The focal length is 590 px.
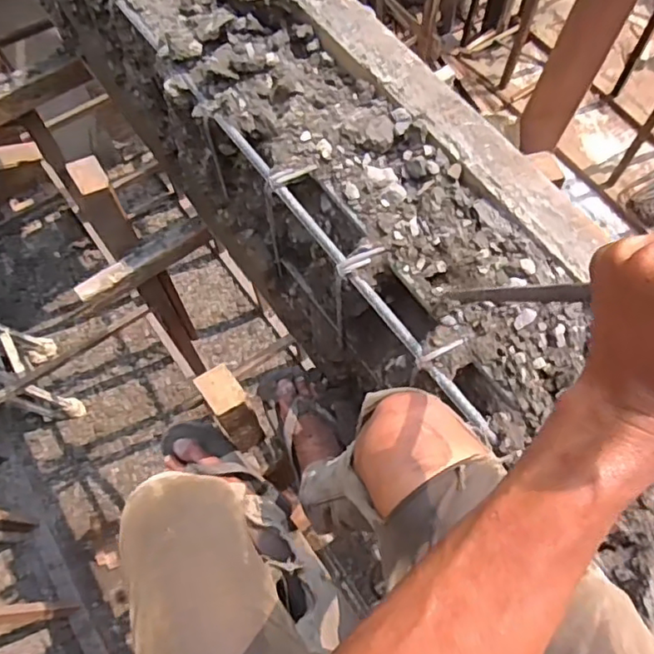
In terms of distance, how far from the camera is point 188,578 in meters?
0.46

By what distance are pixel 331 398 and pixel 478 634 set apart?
690 mm

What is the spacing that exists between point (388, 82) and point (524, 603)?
65.6 centimetres

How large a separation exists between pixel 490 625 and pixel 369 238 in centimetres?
50.8

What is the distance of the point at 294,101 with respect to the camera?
0.78 metres

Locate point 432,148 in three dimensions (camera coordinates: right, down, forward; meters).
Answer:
(0.128, -0.217, 0.717)

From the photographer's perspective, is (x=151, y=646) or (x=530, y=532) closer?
(x=530, y=532)

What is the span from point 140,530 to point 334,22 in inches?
26.68

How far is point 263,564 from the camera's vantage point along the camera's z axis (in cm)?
49.2

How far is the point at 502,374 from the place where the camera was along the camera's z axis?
627 millimetres

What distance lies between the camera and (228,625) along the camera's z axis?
1.447ft

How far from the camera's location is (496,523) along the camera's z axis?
27.4cm

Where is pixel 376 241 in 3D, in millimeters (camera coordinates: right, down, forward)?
(59, -101, 696)

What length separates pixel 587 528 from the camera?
26.2cm

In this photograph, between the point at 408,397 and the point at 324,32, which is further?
the point at 324,32

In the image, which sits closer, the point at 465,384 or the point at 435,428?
the point at 435,428

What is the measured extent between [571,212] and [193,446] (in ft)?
2.05

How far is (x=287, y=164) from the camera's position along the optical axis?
2.449 feet

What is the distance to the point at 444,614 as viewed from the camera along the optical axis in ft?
0.86

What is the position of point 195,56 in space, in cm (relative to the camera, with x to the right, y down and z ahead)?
(-18.2, -37.3, 81.6)

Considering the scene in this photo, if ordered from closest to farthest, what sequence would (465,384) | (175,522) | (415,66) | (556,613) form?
(556,613) → (175,522) → (465,384) → (415,66)

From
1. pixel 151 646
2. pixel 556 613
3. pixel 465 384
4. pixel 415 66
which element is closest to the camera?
pixel 556 613

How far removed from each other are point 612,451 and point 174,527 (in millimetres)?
353
